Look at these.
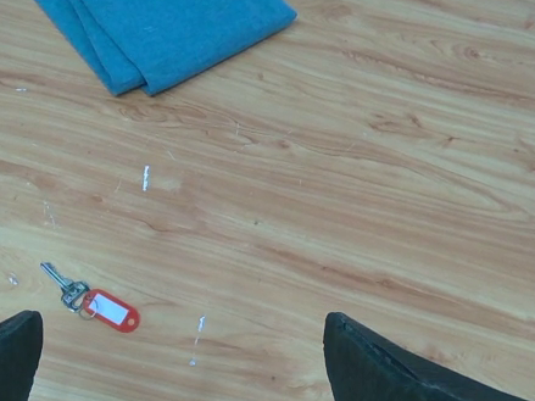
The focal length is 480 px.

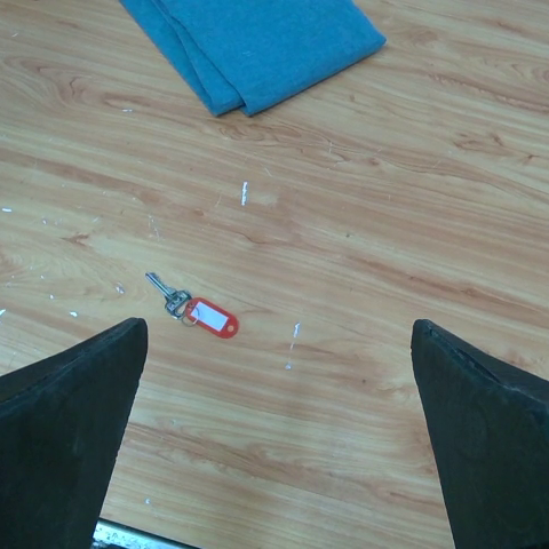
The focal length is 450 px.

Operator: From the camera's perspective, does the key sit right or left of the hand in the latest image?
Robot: left
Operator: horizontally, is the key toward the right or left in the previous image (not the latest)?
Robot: left
